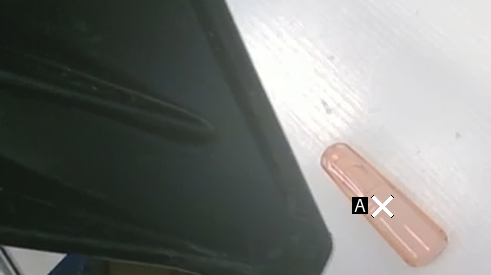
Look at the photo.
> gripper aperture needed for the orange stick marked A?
about 2.6 cm
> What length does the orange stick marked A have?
about 8.7 cm
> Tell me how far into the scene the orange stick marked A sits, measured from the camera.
about 34.0 cm
